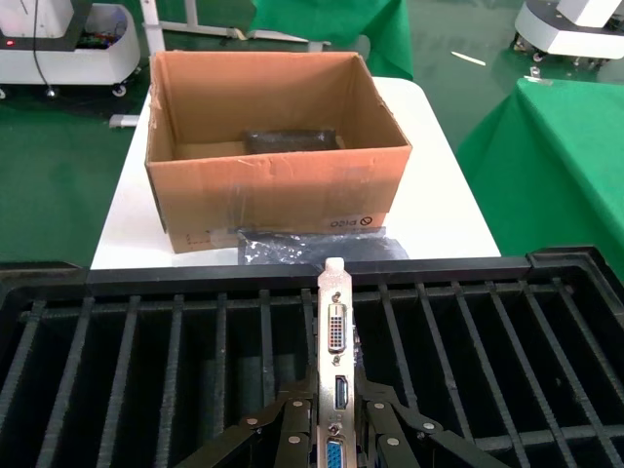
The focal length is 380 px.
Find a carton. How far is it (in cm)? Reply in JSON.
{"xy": [215, 189], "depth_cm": 45.4}
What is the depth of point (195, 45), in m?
2.301
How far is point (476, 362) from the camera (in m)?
0.351
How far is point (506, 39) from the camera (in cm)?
295.4
